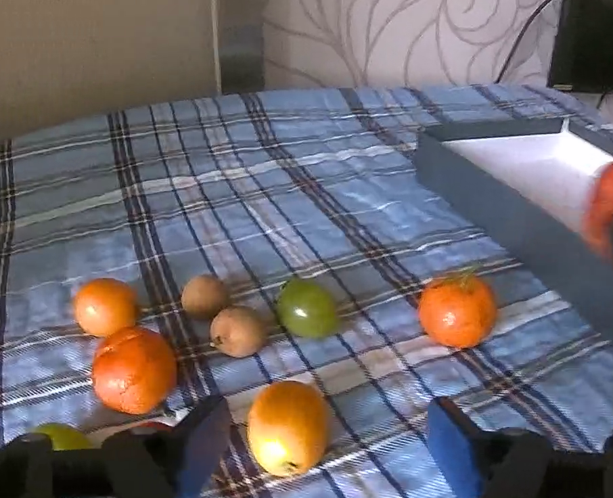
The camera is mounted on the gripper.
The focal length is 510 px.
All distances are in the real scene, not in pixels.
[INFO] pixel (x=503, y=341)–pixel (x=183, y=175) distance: 27 cm
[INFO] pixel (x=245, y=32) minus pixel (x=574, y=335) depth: 30 cm
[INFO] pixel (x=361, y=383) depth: 22 cm
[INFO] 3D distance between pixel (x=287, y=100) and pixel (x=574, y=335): 35 cm
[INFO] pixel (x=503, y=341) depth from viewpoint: 24 cm
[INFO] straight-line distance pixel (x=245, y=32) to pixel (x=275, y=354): 43 cm
